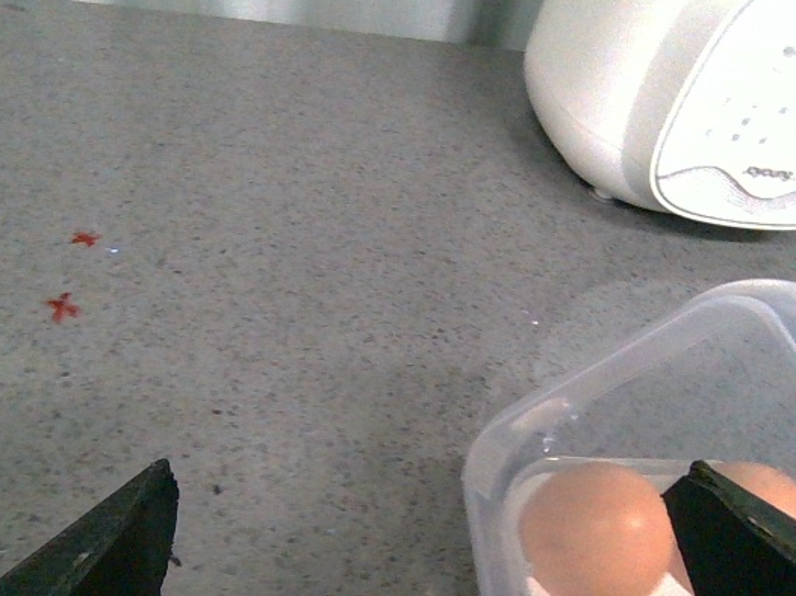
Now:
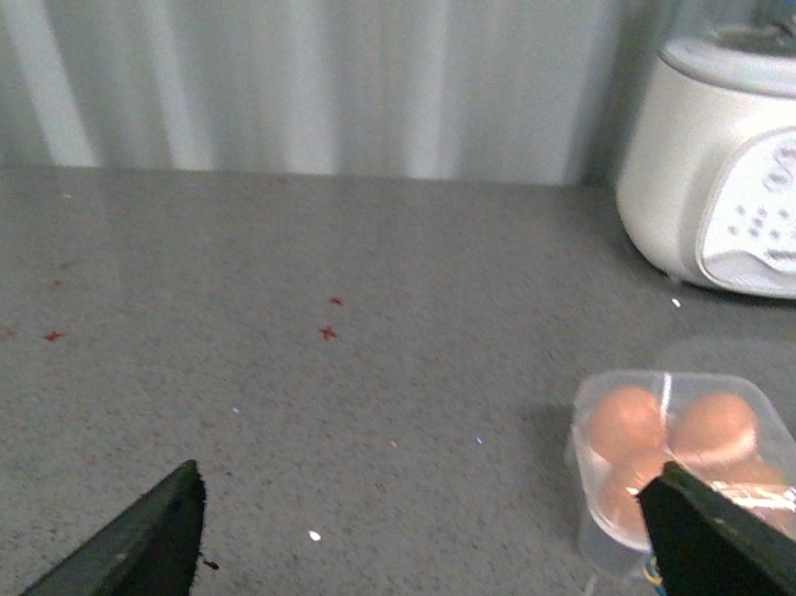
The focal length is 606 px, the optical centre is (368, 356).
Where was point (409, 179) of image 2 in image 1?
[226, 19]
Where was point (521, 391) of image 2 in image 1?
[404, 418]
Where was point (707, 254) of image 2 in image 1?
[665, 168]
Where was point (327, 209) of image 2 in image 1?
[89, 63]
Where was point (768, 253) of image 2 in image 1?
[746, 170]
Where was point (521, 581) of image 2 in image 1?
out of view
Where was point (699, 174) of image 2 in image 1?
[674, 39]
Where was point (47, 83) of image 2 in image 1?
out of view
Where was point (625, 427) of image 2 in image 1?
[629, 588]
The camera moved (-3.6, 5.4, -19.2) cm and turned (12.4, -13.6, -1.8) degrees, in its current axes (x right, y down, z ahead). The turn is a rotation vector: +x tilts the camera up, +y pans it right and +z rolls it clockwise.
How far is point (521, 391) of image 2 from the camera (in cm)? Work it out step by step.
In image 1: (404, 418)
Lens distortion: small
With the camera's turn undone = (404, 418) rotated by (-12.4, 13.6, 1.8) degrees = (555, 566)
Shift in y = 566 - 391 = 175 px
Pixels from centre = 566 - 356 = 210 px
Depth = (focal length × move down - pixels from centre × move ahead) / shift = (606 × 5.4 - 210 × (-19.2)) / 175 = (3272.4 - (-4032)) / 175 = 7304.4 / 175 = 41.7 cm
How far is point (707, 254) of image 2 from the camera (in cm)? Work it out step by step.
In image 1: (665, 168)
Lens distortion: small
With the camera's turn undone = (665, 168) rotated by (-12.4, 13.6, 1.8) degrees = (856, 299)
Shift in x = 856 - 707 = 149 px
Pixels from centre = 856 - 368 = 488 px
Depth = (focal length × move right - pixels from centre × move ahead) / shift = (606 × (-3.6) - 488 × (-19.2)) / 149 = (-2181.6 - (-9369.6)) / 149 = 7188 / 149 = 48.2 cm
